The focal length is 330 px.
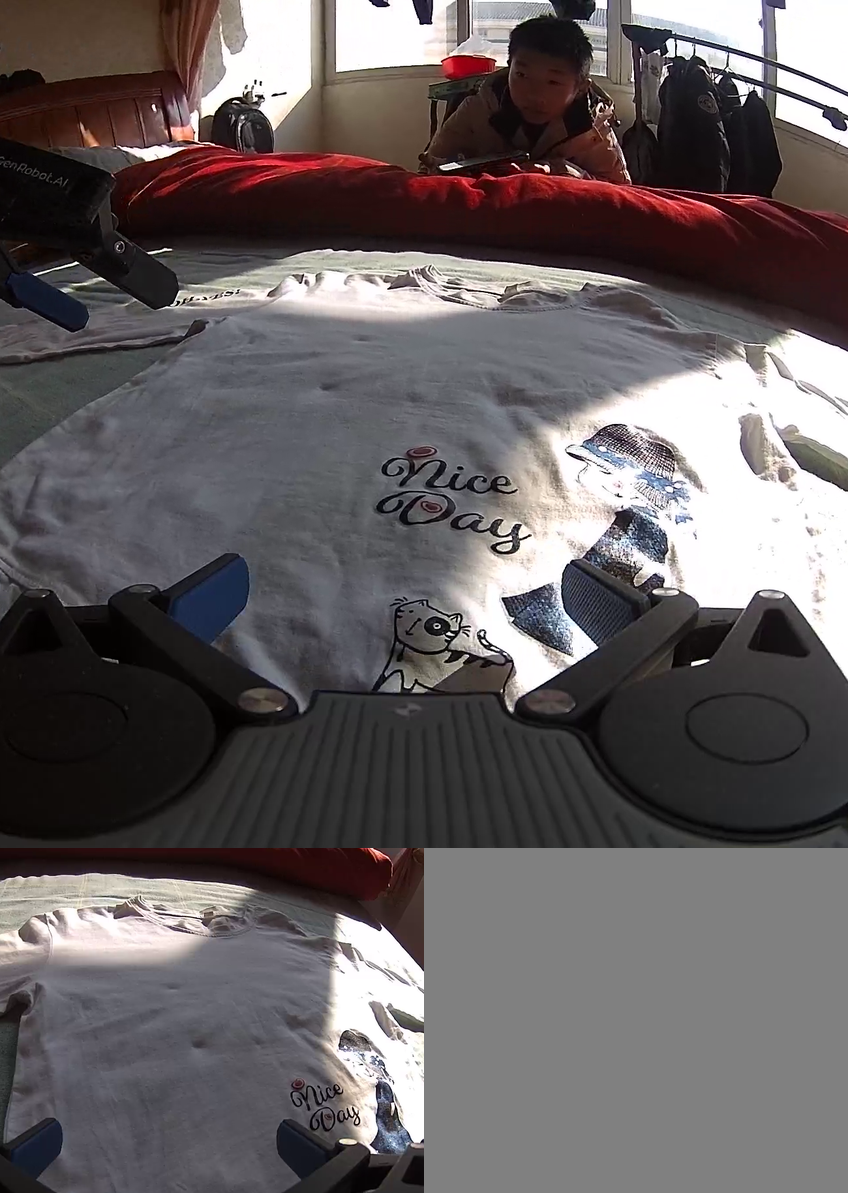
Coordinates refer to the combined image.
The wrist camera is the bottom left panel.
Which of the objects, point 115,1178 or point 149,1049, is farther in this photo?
point 149,1049

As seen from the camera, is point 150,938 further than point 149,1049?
Yes

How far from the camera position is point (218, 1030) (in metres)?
0.30

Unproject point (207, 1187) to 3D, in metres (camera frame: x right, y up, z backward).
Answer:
(-0.001, -0.109, -0.196)

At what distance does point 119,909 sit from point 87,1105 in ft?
1.00

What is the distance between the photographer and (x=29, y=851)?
498mm

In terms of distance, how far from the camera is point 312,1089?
0.28m

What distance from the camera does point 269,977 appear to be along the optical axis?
385 mm

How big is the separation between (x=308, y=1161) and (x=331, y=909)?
71.4 cm

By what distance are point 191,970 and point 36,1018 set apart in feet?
0.57

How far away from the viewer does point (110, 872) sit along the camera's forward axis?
0.53m

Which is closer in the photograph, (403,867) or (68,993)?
(68,993)

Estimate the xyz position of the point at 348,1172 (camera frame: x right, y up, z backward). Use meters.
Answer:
(0.037, -0.039, -0.075)

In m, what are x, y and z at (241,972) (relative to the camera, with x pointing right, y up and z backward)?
(0.035, 0.056, -0.377)

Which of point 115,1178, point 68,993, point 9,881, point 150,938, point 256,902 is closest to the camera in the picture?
point 115,1178

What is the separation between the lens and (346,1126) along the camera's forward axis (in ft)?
0.86

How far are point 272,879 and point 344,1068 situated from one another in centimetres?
55.1

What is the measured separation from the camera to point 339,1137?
253 millimetres

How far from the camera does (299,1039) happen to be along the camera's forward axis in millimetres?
324

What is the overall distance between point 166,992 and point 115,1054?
9.1cm

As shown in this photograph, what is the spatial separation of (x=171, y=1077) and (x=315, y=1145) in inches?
6.33

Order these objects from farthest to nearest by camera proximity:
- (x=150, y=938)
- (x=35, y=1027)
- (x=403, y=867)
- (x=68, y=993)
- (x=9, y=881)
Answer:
1. (x=403, y=867)
2. (x=9, y=881)
3. (x=150, y=938)
4. (x=68, y=993)
5. (x=35, y=1027)

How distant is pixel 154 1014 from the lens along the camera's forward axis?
293mm
